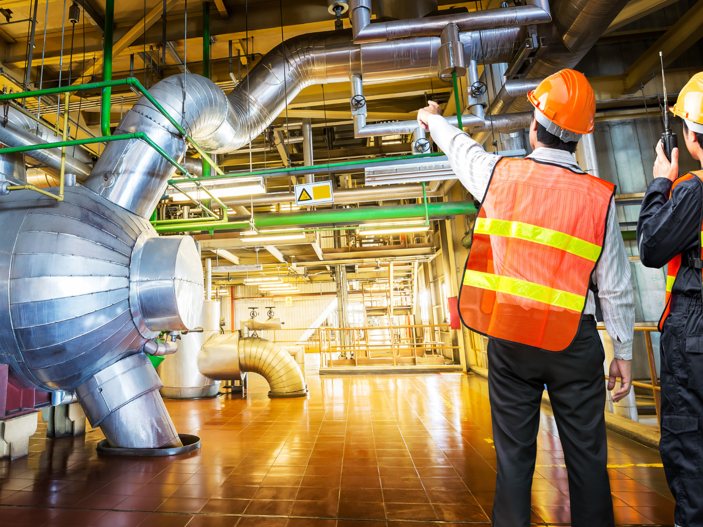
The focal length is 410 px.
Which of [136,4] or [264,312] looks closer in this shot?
[136,4]

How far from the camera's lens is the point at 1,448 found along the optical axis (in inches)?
192

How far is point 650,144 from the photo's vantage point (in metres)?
7.17

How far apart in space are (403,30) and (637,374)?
708 cm

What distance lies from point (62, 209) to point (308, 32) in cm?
405

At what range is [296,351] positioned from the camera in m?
12.1

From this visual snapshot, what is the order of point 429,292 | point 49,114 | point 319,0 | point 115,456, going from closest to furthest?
point 115,456 → point 319,0 → point 49,114 → point 429,292

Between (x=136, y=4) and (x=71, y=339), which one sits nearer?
(x=71, y=339)

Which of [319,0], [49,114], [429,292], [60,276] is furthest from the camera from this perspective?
[429,292]

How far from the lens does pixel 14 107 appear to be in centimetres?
407

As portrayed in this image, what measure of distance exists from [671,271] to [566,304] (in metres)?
0.80

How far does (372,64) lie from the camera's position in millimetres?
4868

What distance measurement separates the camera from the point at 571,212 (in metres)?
1.46

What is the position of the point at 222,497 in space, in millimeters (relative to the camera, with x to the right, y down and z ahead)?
(-997, 1849, 3368)

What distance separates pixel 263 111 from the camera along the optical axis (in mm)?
5563

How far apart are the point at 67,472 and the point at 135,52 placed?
598cm

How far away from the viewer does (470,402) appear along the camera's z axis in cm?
685

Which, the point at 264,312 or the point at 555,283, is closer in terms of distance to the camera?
the point at 555,283

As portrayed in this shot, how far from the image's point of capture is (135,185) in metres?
4.45

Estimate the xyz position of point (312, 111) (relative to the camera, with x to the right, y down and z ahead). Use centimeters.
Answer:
(-71, -290, 798)

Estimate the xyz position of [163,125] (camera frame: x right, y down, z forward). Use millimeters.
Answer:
(-1866, -1398, 4380)

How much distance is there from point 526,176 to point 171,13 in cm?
686

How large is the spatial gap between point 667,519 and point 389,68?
16.2 ft
